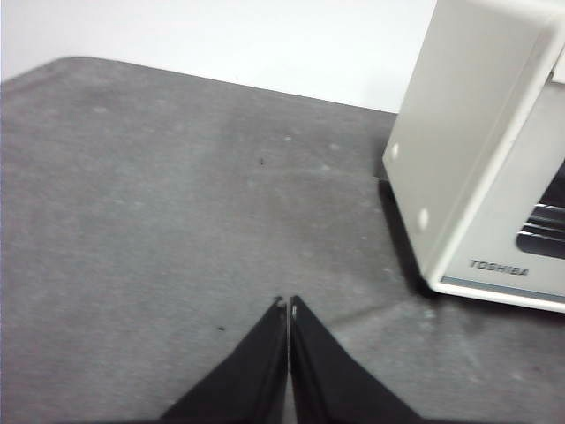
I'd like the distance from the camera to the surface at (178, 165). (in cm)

Along the camera's viewing axis, the surface at (178, 165) is 42.0 centimeters out.

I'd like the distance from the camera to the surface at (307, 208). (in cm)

Along the camera's viewing axis, the surface at (307, 208) is 39.5 centimeters out.

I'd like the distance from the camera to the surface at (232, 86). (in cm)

Along the camera's viewing axis, the surface at (232, 86) is 67.4 centimeters out.

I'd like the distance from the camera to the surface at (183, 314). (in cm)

Along the camera's viewing axis, the surface at (183, 314) is 26.0 centimeters out.

